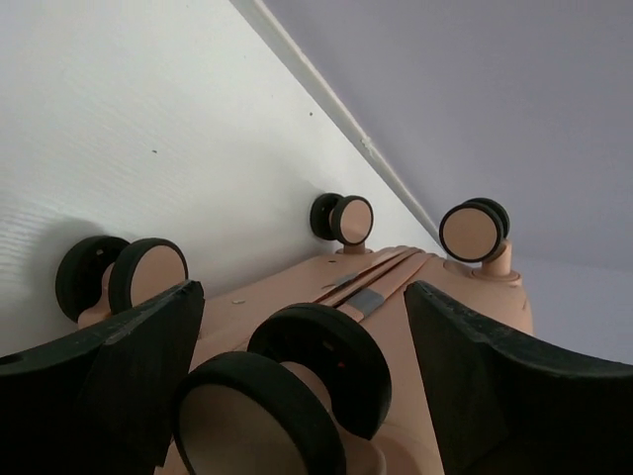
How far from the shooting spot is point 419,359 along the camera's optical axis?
5.25 inches

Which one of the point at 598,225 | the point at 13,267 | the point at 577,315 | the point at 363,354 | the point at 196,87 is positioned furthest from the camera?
the point at 577,315

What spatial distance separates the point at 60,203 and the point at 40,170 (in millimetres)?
20

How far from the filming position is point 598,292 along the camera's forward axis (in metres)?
0.83

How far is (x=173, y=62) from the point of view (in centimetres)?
26.8

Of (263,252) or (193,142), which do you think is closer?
(193,142)

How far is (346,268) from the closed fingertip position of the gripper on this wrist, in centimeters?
20.5

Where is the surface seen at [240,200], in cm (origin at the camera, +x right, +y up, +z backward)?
(-6.8, 3.7, -33.8)

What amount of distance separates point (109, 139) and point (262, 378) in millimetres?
207

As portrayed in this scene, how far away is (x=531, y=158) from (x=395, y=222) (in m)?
0.23

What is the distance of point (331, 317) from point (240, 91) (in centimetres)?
25.8

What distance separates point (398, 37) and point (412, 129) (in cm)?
16.4

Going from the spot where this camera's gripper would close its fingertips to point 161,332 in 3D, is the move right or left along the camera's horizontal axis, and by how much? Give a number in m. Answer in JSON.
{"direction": "left", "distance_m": 0.040}

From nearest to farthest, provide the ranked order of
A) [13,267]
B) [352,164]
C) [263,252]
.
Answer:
[13,267] < [263,252] < [352,164]

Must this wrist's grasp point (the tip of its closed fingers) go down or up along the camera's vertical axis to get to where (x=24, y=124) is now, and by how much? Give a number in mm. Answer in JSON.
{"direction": "up", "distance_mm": 78}

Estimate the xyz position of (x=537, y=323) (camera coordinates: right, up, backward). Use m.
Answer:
(0.496, -0.182, -0.873)

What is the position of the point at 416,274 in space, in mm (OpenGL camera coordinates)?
(85, -28, -338)

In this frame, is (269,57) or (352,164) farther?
(352,164)

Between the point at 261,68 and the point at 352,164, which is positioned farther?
the point at 352,164

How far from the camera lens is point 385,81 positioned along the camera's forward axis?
419mm

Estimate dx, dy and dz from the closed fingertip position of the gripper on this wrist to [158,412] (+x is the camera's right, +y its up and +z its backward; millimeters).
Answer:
(-40, -32, 40)

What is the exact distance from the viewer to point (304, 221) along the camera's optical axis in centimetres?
42.5

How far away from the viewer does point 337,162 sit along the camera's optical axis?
0.47 meters

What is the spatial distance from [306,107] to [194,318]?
31.6 centimetres

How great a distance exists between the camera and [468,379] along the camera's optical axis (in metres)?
0.09

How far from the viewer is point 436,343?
11.3 cm

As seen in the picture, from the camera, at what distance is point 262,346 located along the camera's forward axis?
0.448 feet
